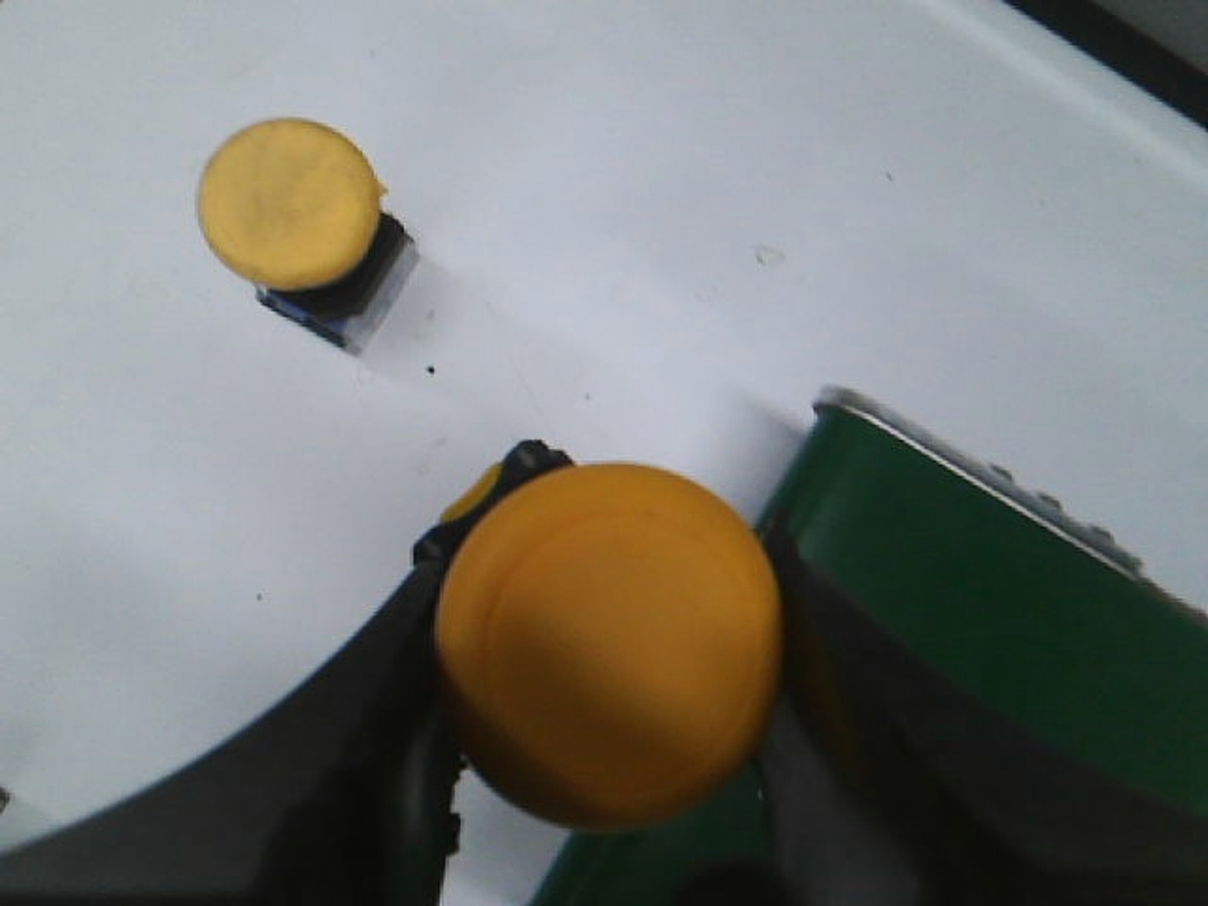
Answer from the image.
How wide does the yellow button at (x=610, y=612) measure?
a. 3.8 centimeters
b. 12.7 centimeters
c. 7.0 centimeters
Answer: a
